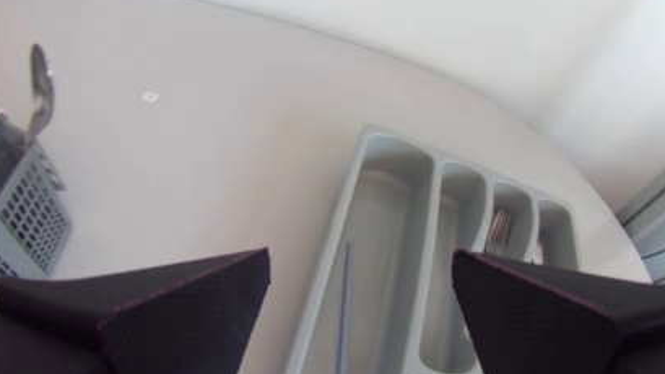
> depth from camera for the spot at (441, 282)
Roughly is fine. Write numbers in words.
fourteen inches
> what is distance of the spot at (163, 34) to the camera
Roughly is fine. Write numbers in words.
twenty inches
> What is the distance between the camera and the spot at (236, 153)? Roughly is fine. Write numbers in words.
sixteen inches
> What is the depth value of the spot at (516, 252)? Roughly is fine. Write numbers in words.
fifteen inches
> Give me the depth of the spot at (321, 343). Roughly is fine. Write numbers in words.
twelve inches
> Given the spot at (246, 311) and the spot at (543, 202), return the one farther from the camera.
the spot at (543, 202)
